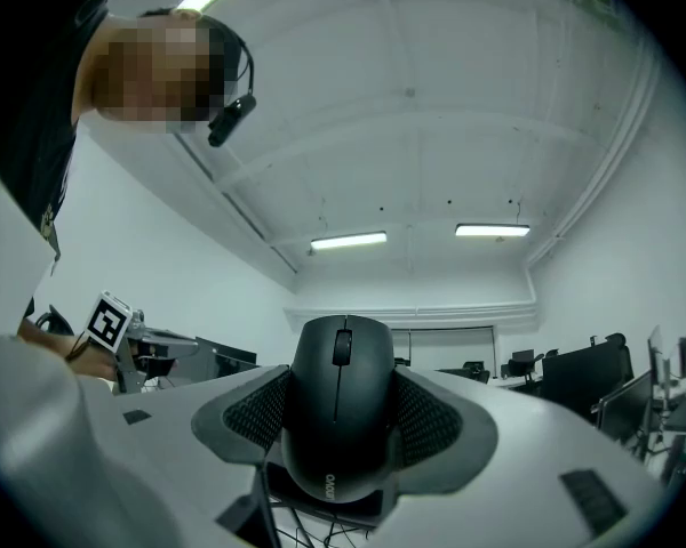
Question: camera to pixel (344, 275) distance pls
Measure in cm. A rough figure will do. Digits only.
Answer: 407

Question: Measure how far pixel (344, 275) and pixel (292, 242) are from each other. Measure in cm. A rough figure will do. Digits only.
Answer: 143

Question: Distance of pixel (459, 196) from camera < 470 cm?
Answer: Yes.

